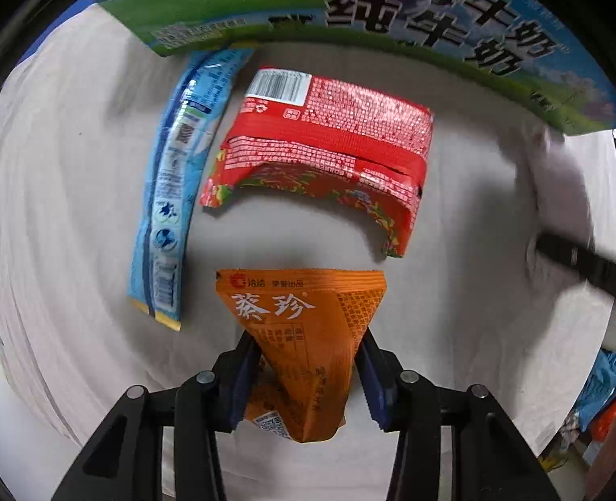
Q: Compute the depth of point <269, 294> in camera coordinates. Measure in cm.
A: 9.1 cm
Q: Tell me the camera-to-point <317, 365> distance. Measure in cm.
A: 8.1 cm
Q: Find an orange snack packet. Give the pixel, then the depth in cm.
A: <303, 337>, 8.4 cm
